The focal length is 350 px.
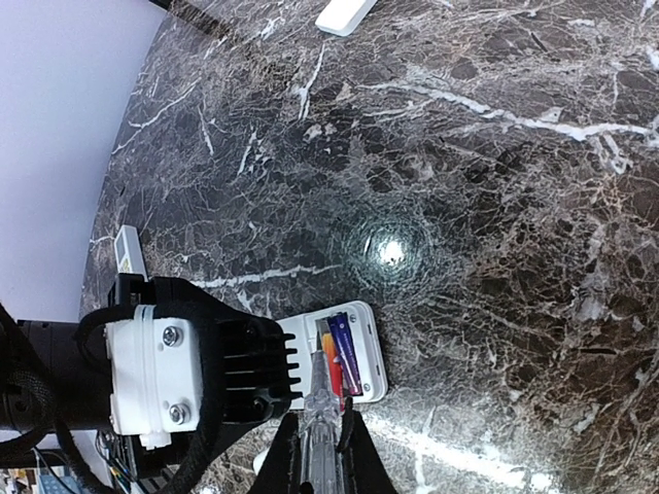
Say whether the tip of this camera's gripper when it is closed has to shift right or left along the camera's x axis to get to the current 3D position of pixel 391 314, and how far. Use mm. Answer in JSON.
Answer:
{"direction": "right", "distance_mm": 38}

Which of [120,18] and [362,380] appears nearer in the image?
[362,380]

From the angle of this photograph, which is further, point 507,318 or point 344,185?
point 344,185

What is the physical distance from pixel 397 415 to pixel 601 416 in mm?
103

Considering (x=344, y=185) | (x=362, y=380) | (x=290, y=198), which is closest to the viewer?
(x=362, y=380)

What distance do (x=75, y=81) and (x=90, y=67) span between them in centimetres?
4.1

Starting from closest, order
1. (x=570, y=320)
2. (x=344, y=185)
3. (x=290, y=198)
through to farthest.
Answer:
(x=570, y=320) → (x=344, y=185) → (x=290, y=198)

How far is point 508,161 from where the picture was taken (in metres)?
0.15

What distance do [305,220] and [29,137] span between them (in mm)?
574

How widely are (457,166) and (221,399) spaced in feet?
0.51

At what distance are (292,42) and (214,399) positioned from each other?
0.29 m

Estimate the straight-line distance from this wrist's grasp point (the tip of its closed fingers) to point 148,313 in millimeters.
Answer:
70

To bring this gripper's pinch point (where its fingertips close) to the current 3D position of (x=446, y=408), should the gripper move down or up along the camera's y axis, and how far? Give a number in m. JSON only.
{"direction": "down", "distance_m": 0.027}

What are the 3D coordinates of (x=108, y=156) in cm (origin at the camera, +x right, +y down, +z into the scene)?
(-39.5, -17.0, 56.5)

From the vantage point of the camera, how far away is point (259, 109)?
0.28m

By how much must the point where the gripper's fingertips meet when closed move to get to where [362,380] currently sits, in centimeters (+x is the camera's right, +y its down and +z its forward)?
(2.1, 1.5, 7.6)

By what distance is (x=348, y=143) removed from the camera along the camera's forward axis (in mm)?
219

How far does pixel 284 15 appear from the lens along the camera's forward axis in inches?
11.56

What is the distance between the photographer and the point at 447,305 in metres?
0.16

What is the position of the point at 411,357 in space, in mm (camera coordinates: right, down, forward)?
(47, 56, 171)

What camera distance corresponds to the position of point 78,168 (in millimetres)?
527

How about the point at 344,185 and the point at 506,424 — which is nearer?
the point at 506,424

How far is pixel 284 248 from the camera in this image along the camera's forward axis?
237mm

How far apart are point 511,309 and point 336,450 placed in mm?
113

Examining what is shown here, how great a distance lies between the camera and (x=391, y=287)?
185 millimetres

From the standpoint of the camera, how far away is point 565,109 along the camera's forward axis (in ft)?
0.45

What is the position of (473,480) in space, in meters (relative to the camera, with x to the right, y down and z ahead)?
(0.075, 0.114, 0.136)
